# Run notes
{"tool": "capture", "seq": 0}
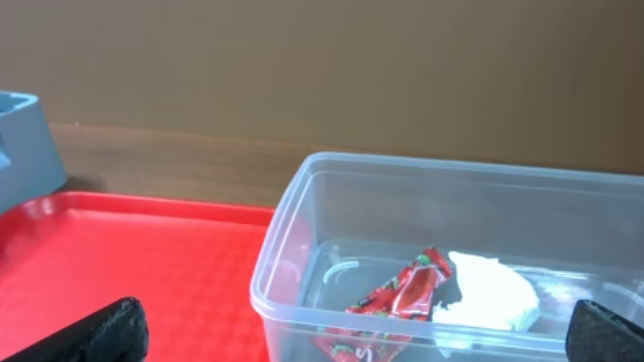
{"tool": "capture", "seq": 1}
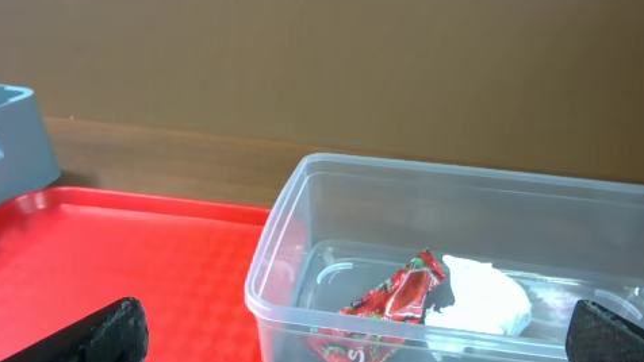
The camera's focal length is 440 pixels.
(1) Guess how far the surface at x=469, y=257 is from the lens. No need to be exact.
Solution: About 386mm from the camera.
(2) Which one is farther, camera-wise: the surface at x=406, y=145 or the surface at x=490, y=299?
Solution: The surface at x=406, y=145.
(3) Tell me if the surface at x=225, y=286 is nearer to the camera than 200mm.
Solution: no
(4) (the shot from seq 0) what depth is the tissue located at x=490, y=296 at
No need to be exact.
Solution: Somewhere near 303mm.
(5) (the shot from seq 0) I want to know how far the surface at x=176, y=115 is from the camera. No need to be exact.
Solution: It's roughly 639mm from the lens.
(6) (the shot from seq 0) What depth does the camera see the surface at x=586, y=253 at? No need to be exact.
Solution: Approximately 361mm.
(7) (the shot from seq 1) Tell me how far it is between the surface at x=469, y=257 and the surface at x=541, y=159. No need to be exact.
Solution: Estimated: 272mm.
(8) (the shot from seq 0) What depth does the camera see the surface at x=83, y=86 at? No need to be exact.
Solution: I'd estimate 641mm.
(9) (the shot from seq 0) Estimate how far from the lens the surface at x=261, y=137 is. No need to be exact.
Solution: The depth is 632mm.
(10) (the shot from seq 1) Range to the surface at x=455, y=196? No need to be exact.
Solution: I'd estimate 357mm.
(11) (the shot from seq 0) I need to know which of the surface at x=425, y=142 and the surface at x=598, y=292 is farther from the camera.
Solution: The surface at x=425, y=142 is farther.
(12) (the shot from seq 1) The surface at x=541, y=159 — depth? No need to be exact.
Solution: It's roughly 576mm from the lens.
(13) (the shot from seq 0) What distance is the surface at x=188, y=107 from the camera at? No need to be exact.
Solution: The camera is 629mm from the surface at x=188, y=107.
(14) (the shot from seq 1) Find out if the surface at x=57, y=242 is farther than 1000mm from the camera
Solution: no
